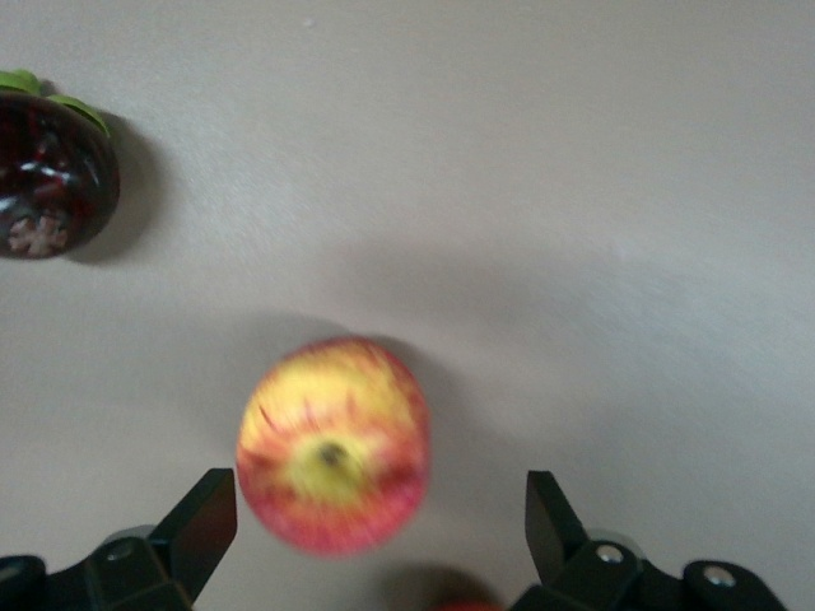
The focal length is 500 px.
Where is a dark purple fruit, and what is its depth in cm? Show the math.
Location: (50, 172)
Edges: (60, 102), (60, 253)
Size in the image = 253 - 102 = 151 px
Physical size ~ 5.2 cm
Distance = focal length * physical size / size in the image = 500 * 5.2 / 151 = 17.2 cm
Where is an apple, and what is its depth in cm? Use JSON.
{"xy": [334, 462], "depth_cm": 16.2}
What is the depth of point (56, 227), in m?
0.170
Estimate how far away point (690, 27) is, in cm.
20.6
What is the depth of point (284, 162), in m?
0.208
